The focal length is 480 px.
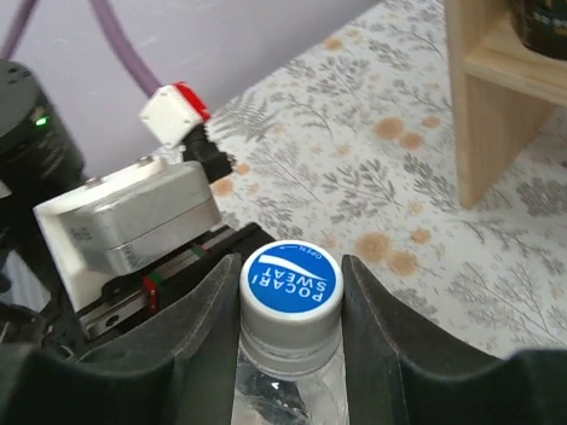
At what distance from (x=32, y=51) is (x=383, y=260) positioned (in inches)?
20.55

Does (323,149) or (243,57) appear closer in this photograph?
(323,149)

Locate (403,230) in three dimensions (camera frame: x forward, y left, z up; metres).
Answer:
(0.538, -0.137, -0.020)

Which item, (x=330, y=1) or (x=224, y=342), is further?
(x=330, y=1)

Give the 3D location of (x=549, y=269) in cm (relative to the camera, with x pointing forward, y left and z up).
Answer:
(45.9, -26.3, -5.7)

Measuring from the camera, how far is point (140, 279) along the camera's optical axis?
19.9 cm

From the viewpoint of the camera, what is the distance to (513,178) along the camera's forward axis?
52.8 centimetres

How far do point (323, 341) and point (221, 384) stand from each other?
0.04 meters

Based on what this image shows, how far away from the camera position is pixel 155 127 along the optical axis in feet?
0.59

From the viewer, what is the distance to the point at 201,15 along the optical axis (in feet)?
2.31

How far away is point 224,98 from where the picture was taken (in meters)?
0.81

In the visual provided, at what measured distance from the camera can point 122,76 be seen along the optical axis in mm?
704

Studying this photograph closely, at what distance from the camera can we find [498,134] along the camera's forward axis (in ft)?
1.55

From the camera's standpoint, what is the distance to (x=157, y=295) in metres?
0.20

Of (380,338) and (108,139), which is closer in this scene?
(380,338)

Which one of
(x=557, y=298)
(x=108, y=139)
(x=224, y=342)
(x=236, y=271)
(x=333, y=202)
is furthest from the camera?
(x=108, y=139)

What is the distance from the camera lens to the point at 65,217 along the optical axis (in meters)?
0.16

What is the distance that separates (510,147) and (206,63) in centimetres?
47.5

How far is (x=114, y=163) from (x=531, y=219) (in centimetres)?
61.7

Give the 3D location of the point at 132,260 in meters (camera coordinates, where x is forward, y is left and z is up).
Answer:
(0.148, 0.047, -0.015)

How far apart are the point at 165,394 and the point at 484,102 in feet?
1.38

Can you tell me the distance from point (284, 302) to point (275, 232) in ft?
1.54

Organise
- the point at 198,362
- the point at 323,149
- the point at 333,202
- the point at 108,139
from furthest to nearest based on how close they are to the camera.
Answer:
the point at 108,139 > the point at 323,149 > the point at 333,202 > the point at 198,362
